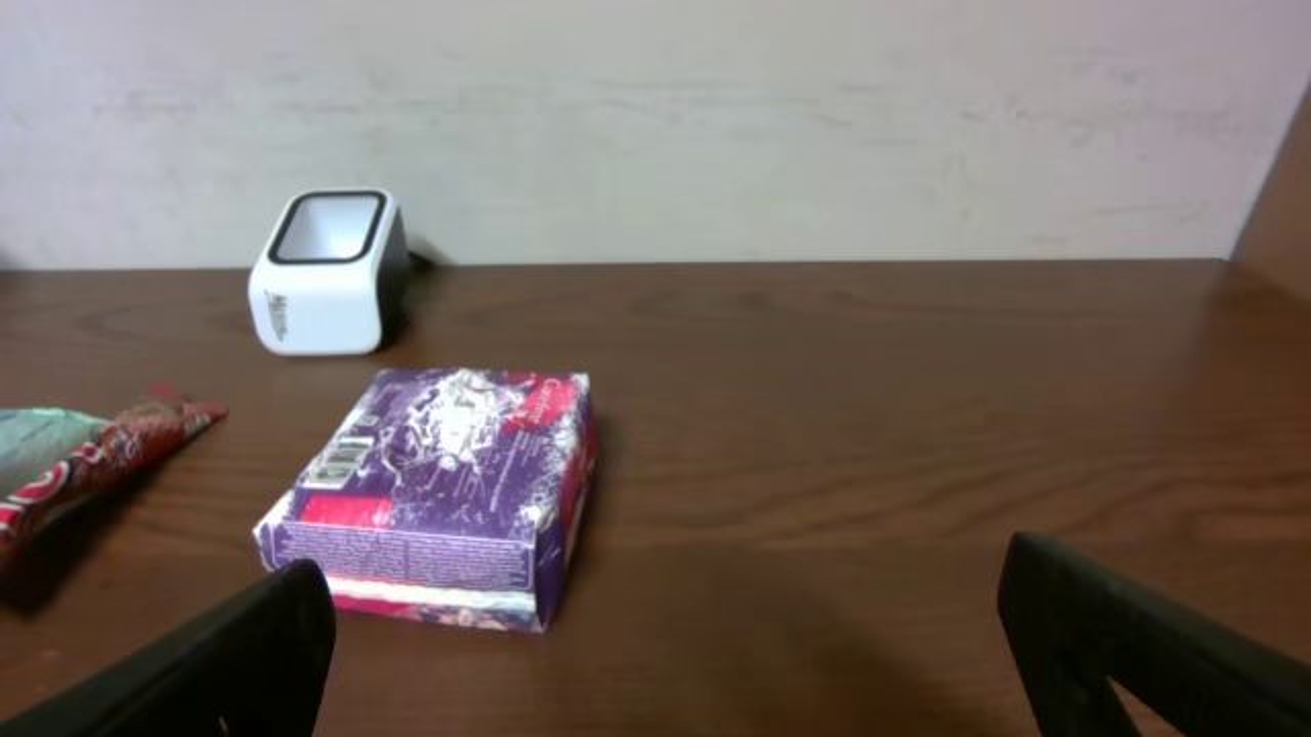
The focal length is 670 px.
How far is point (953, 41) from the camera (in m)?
0.511
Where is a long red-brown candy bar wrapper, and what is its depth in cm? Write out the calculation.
Pixel: (166, 420)
Endpoints: (83, 445), (113, 486)
Span in pixels = sqrt((113 - 83)^2 + (486 - 445)^2) = 51 px
Actual span: about 2.6 cm
Distance = focal length * actual span / span in pixels = 670 * 2.6 / 51 = 34.2 cm
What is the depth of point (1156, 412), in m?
0.405
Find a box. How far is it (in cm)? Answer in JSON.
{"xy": [431, 510], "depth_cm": 26.0}
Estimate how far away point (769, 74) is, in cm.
52.3
